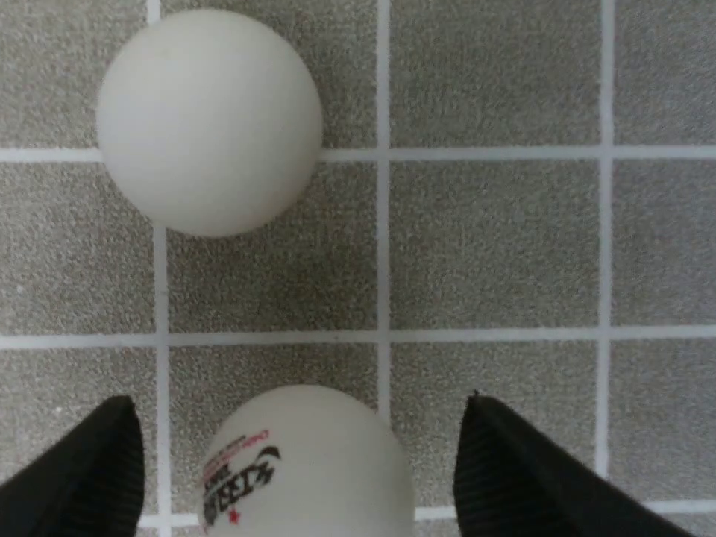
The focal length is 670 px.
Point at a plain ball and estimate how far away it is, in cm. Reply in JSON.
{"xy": [208, 122], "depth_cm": 10.8}
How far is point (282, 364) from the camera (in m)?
0.144
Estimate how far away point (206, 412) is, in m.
0.144
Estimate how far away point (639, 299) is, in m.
0.146
